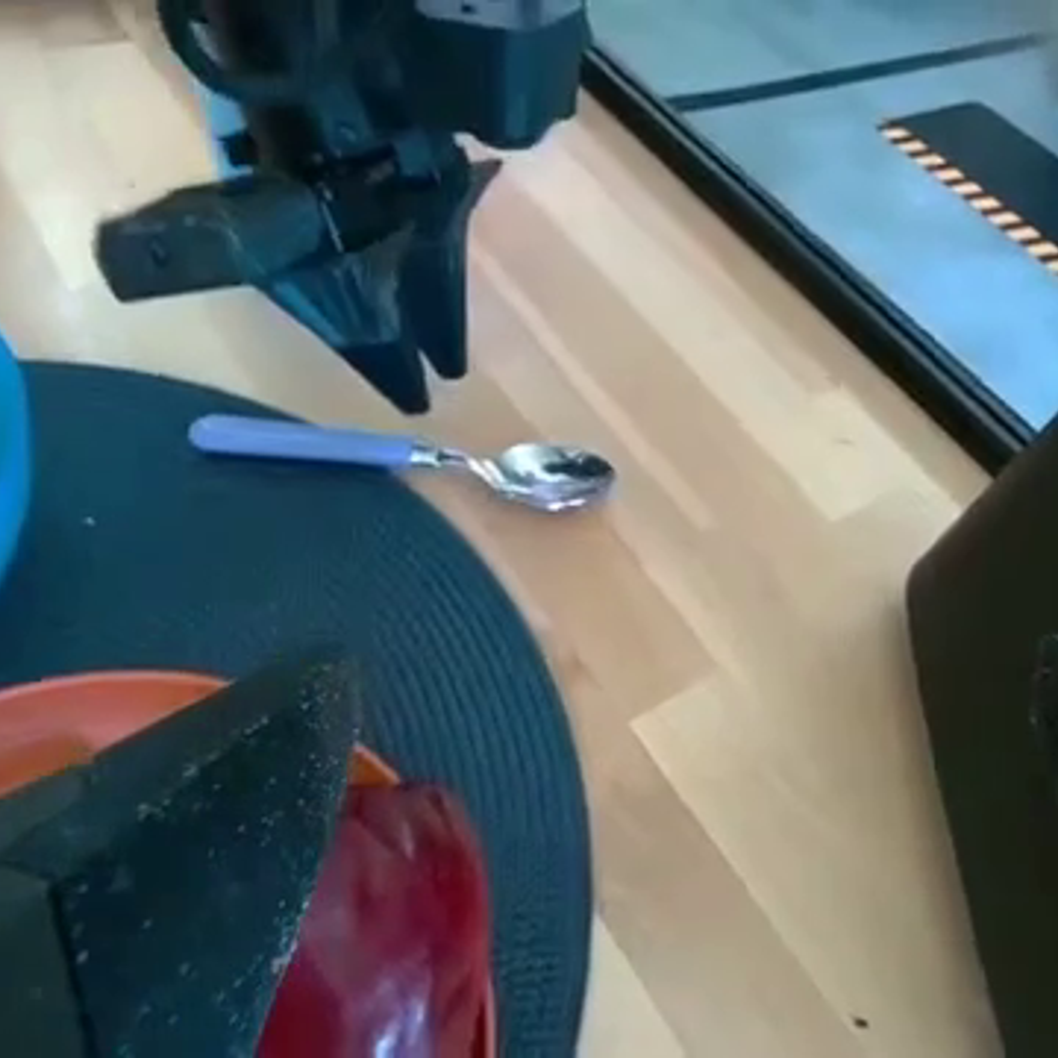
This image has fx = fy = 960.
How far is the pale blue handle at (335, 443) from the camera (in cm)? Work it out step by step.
Physical size ≈ 8.3 cm
Edges: (191, 432), (414, 449)
Size in pixels = sqrt((414 - 191)^2 + (449 - 432)^2) = 224 px
Distance from the camera = focal length * physical size / size in pixels = 960 * 8.3 / 224 = 35.6 cm
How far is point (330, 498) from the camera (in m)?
0.368
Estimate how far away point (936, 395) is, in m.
0.482
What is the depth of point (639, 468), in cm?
41.8
